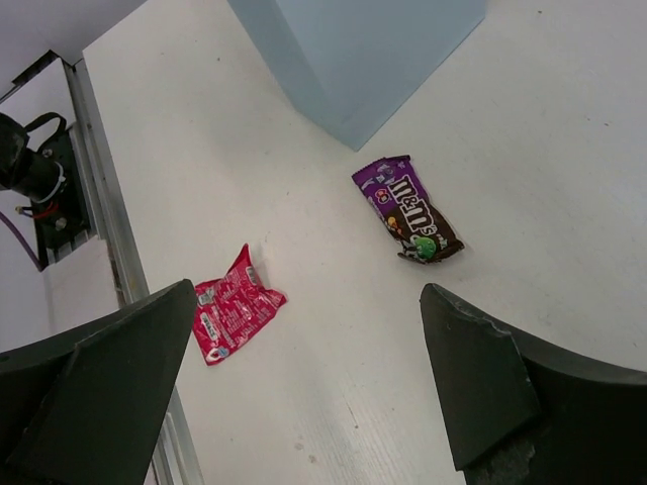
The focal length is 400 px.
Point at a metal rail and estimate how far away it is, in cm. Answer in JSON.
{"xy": [101, 162], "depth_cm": 58.7}
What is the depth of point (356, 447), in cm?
33.1
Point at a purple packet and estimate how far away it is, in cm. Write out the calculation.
Pixel: (409, 217)
Edge pixels: (385, 225), (429, 198)
Size in the image = √((429 − 385)² + (225 − 198)²) = 52 px
Actual size ≈ 4.8 cm
Distance = focal length × actual size ÷ size in the image = 400 × 4.8 ÷ 52 = 36.9 cm
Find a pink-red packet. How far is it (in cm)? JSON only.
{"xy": [230, 315], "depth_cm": 40.1}
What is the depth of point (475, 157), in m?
0.383
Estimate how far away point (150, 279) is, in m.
0.470
